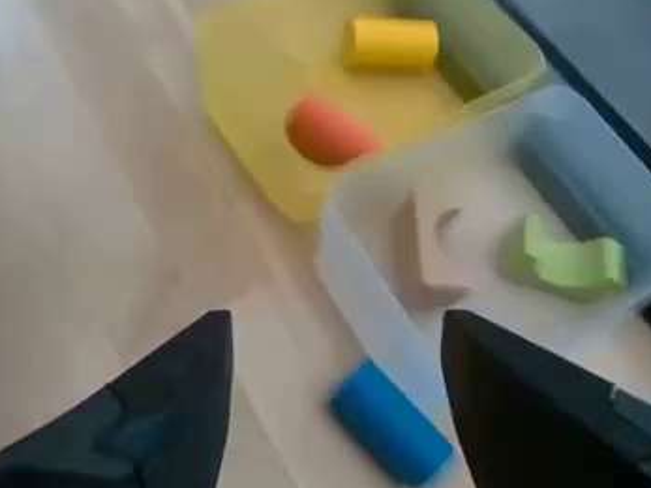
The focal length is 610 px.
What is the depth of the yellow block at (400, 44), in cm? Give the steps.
True size ≈ 6.3 cm
Endpoints: (345, 42), (437, 46)
Apparent size = √((437 − 345)² + (46 − 42)²) = 92 px
Distance = focal length × true size / apparent size = 610 × 6.3 / 92 = 41.8 cm
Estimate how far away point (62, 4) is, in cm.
39.9
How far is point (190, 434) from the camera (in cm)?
7.3
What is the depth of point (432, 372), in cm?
27.9
